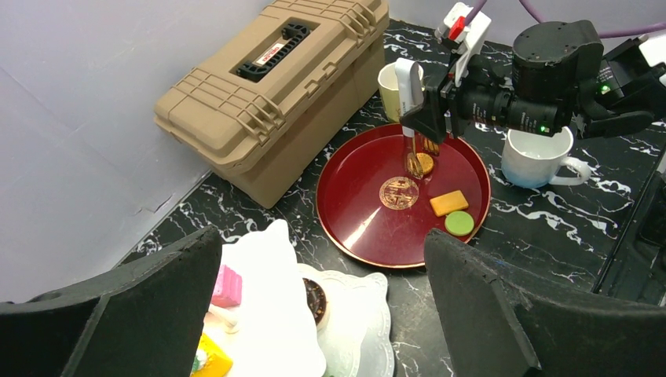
Operator: What's the z-distance of the spot at pixel (97, 305) from the camera (cm)? A rough figure will do.
Robot: The depth is 7 centimeters.
Operator: Estimate the distance that separates the pink cake at (227, 287) and the white mug at (537, 157). Answer in cm. A rough figure will do.
Robot: Roughly 50 centimeters.
Operator: Tell me the distance from the camera to the white mug at (537, 157). Answer in cm. A rough figure will do.
Robot: Around 53 centimeters.
Operator: Distance between the spot at pixel (547, 61) and the spot at pixel (170, 129) please
Answer in cm. A rough figure will do.
Robot: 55 centimeters or so.
Operator: Of the yellow cake at (208, 362) and the spot at pixel (141, 184), which is a longer way from the camera?
Robot: The farther one is the spot at pixel (141, 184).
Operator: Depth estimate for the brown pastry at (316, 300), please. Answer in cm. A rough figure will do.
Robot: 39 centimeters or so.
Operator: Find the depth of the pink cake at (227, 287). Answer in cm. A rough figure will do.
Robot: It's about 29 centimeters away.
Operator: Which of the spot at pixel (457, 97) and the spot at pixel (514, 27) is at the front, depth-wise?
Robot: Closer: the spot at pixel (457, 97)
